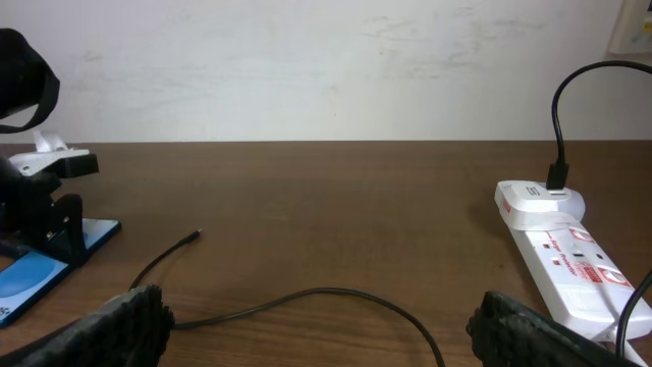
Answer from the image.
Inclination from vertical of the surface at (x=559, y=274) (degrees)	87 deg
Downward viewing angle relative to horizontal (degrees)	30 deg
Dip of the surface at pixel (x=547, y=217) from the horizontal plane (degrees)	73 deg
